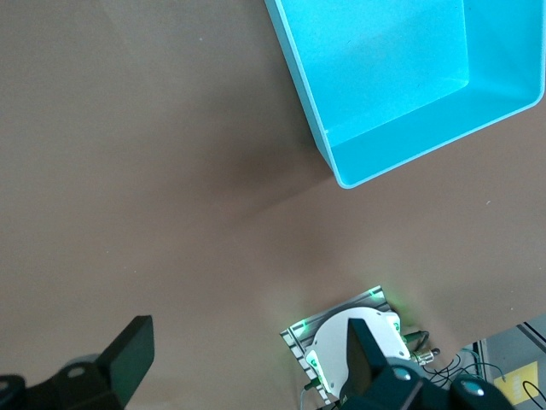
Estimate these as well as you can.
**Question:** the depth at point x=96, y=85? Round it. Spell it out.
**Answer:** Thirty-six centimetres

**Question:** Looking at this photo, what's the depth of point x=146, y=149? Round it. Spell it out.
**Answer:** Forty centimetres

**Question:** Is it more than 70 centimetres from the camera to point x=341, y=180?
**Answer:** No

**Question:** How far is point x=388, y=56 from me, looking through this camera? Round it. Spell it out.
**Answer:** Forty centimetres

